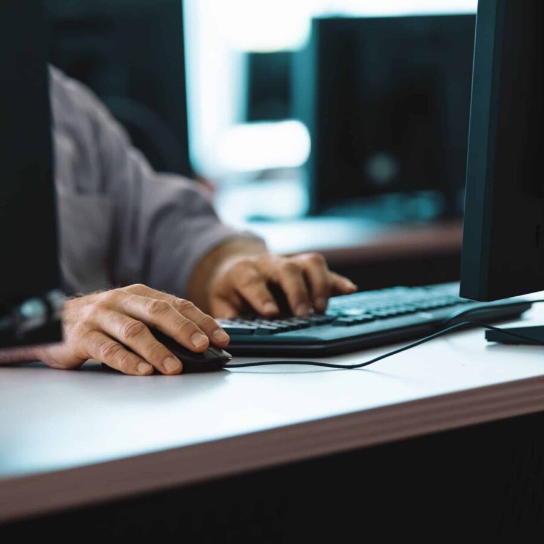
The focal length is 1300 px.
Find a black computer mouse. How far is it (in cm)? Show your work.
Location: (193, 358)
Endpoints: (102, 364), (226, 362)
Size in pixels = sqrt((226 - 102)^2 + (364 - 362)^2) = 124 px
True size: about 10.4 cm
Distance = focal length * true size / size in pixels = 1300 * 10.4 / 124 = 109.0 cm
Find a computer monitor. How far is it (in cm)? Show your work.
Location: (387, 110)
Endpoints: (391, 17), (395, 217)
Size in pixels = sqrt((395 - 391)^2 + (217 - 17)^2) = 200 px
True size: about 38.1 cm
Distance = focal length * true size / size in pixels = 1300 * 38.1 / 200 = 247.7 cm
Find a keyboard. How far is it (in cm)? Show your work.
Location: (362, 321)
Endpoints: (231, 340), (529, 301)
Size in pixels = sqrt((529 - 231)^2 + (340 - 301)^2) = 301 px
True size: about 27.6 cm
Distance = focal length * true size / size in pixels = 1300 * 27.6 / 301 = 119.2 cm
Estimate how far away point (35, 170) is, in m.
0.92
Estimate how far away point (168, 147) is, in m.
2.46
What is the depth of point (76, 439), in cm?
94.0
